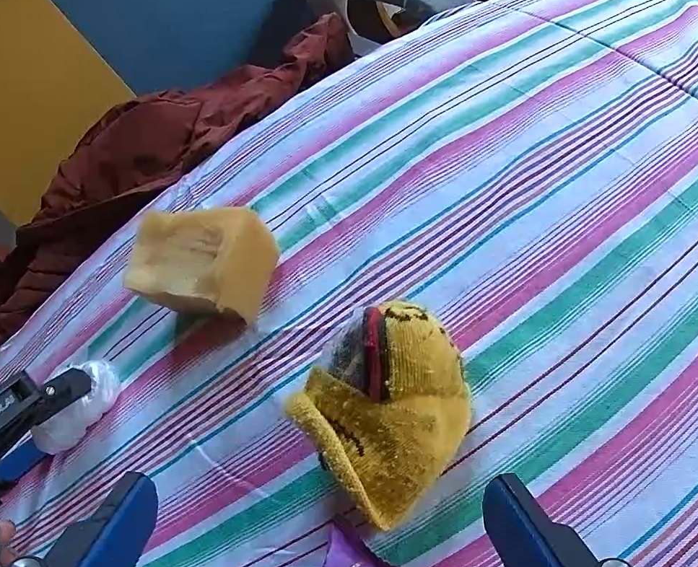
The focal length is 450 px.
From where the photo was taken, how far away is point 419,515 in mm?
155

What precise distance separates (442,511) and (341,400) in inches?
2.41

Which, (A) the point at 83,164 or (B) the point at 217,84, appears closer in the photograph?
(A) the point at 83,164

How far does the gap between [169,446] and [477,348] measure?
0.170 m

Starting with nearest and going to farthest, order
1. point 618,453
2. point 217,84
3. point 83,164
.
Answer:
point 618,453
point 83,164
point 217,84

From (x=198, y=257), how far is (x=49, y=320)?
232 mm

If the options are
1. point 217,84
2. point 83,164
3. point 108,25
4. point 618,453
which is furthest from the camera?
point 108,25

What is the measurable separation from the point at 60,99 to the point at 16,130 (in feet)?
0.362

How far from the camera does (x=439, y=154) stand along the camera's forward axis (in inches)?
10.11

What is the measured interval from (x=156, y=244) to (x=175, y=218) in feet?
0.061

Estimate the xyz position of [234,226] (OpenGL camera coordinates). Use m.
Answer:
(-0.059, 0.031, -0.226)

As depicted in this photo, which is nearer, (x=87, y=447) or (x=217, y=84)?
(x=87, y=447)

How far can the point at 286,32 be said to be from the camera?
2.508 feet

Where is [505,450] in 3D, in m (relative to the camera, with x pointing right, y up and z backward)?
(0.062, -0.063, -0.157)

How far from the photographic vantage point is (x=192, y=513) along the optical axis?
0.191 meters

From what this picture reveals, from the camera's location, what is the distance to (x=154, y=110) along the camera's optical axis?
0.434 m

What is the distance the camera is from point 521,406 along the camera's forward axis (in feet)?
0.538

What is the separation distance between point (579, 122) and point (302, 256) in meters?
0.189

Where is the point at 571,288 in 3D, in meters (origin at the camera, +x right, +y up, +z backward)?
(0.100, 0.001, -0.183)

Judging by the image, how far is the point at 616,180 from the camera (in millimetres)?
203

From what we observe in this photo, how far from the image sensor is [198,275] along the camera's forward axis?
8.78 inches

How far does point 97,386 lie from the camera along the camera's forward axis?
0.241 meters

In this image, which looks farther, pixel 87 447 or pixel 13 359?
pixel 13 359
